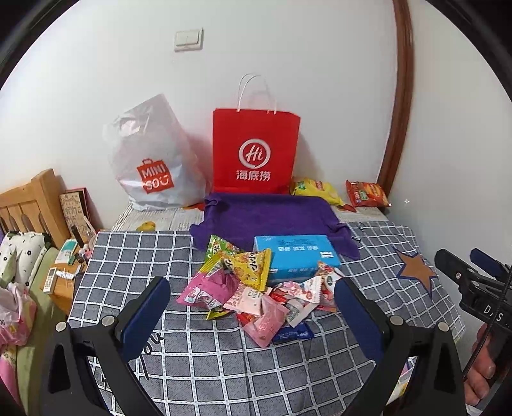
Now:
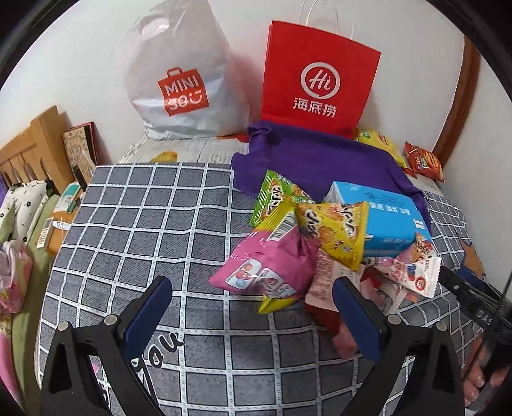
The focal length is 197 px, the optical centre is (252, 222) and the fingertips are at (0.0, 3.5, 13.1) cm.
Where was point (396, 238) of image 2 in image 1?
[300, 268]
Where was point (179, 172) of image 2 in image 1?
[157, 238]
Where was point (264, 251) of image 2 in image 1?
[202, 282]
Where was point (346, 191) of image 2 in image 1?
[262, 242]
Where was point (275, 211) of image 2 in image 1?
[210, 261]
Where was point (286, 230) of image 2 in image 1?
[214, 271]
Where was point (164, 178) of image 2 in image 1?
[148, 243]
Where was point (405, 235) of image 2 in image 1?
[309, 264]
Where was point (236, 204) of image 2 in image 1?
[194, 258]
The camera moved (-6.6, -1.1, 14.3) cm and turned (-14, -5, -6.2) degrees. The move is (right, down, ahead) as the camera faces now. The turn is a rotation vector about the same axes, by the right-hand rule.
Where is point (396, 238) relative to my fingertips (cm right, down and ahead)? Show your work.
In image 1: (300, 268)
Lens distortion: too large to triangulate
Estimated depth ≈ 19.0 cm
Right of the camera ≈ 17.2 cm
Down from the camera ≈ 1.9 cm
Offset = (right, down, depth) - fingertips = (17.2, 1.9, 19.0) - (0.0, 3.5, 13.1) = (17.2, -1.6, 5.9) cm
Would closing now pinch that exact spot? no
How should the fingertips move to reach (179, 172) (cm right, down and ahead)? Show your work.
In image 1: (157, 238)
Lens distortion: small
Corrected for the turn = (157, 238) rotated by (14, 5, 6.2) degrees = (178, 181)
Parallax in y = 181 - 172 = 9 px, too small to triangulate
Estimated depth ≈ 28.7 cm
Right of the camera ≈ -11.5 cm
Down from the camera ≈ -7.8 cm
Offset = (right, down, depth) - fingertips = (-11.5, -7.8, 28.7) - (0.0, 3.5, 13.1) = (-11.5, -11.3, 15.6) cm
Would closing now pinch that exact spot? no
